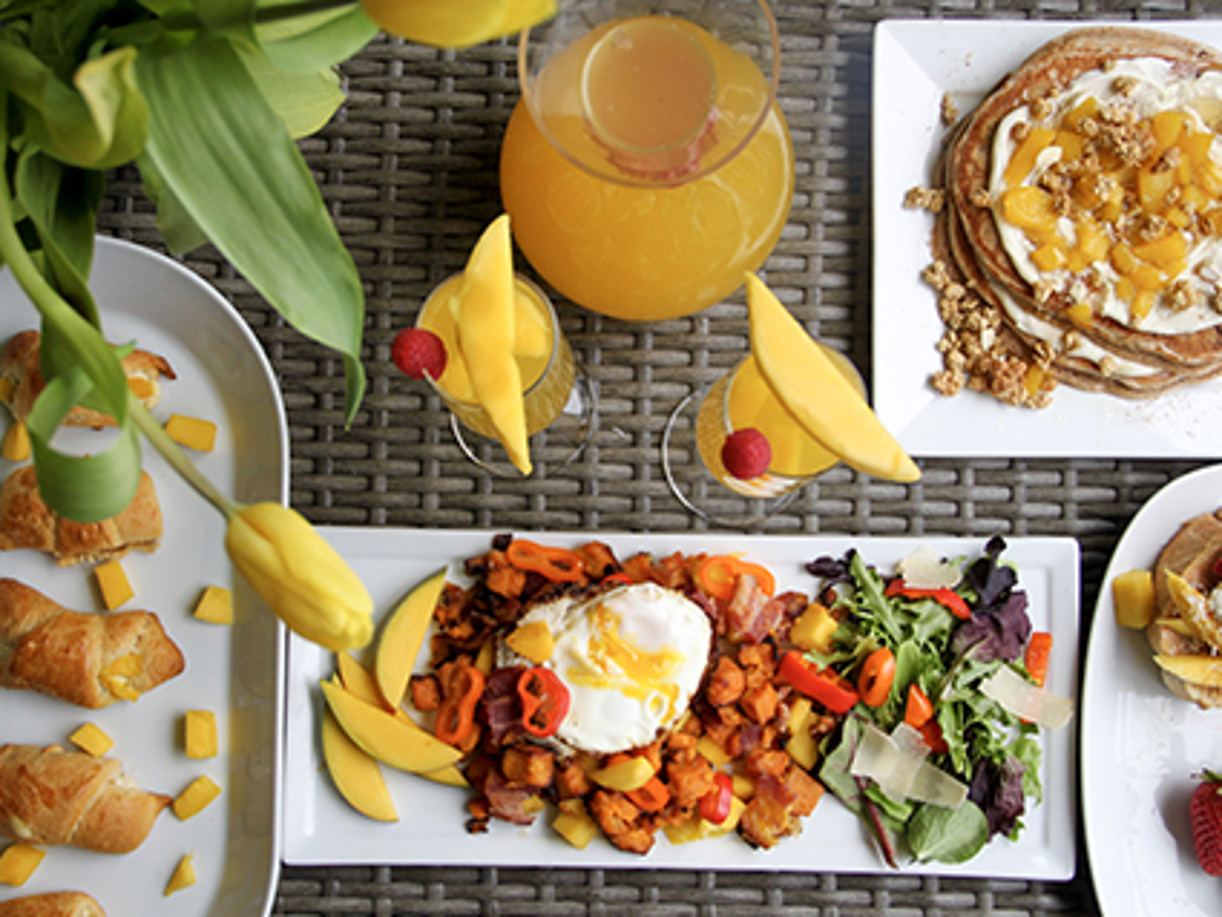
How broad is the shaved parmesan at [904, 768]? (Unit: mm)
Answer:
29 millimetres
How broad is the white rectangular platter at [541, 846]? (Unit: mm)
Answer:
150 millimetres
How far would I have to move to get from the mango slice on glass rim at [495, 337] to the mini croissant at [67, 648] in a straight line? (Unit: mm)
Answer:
243 millimetres
